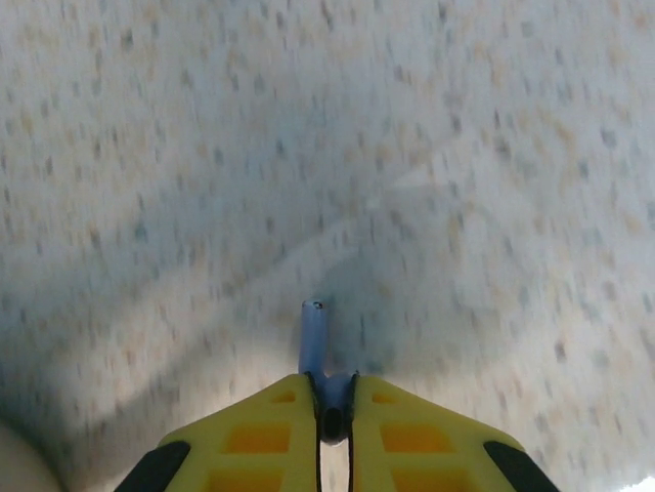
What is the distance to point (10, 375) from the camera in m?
0.122

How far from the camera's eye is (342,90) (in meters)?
0.100

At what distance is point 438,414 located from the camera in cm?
7.1

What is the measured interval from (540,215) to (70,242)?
0.127 m

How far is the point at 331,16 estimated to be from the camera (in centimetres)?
9.9

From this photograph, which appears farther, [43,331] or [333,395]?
[43,331]

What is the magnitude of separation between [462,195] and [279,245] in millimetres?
47

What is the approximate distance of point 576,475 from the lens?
96mm

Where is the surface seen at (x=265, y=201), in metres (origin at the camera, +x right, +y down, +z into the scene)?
(-0.017, -0.013, 0.105)

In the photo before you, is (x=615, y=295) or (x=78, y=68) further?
(x=78, y=68)

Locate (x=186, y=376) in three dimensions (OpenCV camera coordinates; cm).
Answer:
(-4.0, 3.5, 11.2)

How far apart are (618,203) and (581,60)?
0.110 ft

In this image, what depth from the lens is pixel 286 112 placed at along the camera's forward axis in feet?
0.337

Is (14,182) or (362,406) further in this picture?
(14,182)

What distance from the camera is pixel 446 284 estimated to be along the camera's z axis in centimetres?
9.8

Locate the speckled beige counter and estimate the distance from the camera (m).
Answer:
(461,154), 0.096 m

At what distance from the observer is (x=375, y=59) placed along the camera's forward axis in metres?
0.098

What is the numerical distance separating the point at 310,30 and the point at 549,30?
0.056 metres
